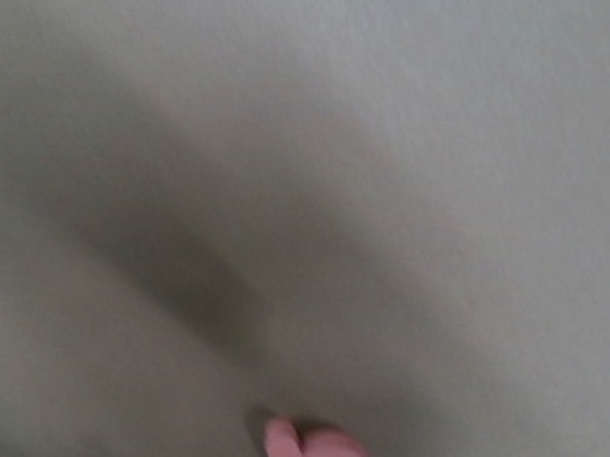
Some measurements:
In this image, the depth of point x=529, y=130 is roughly 17 cm.
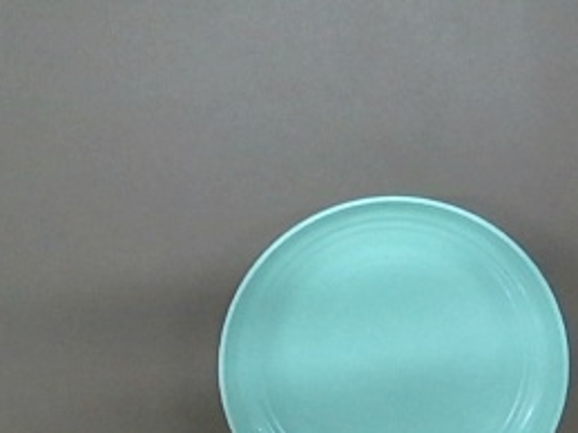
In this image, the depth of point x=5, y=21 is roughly 50 cm.
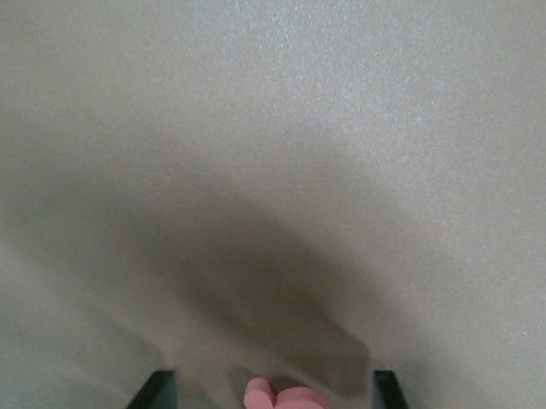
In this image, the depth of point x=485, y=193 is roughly 14 cm.
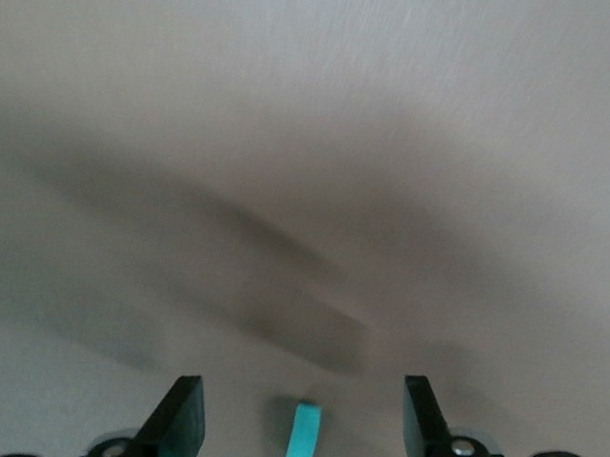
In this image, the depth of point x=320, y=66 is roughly 14 cm.
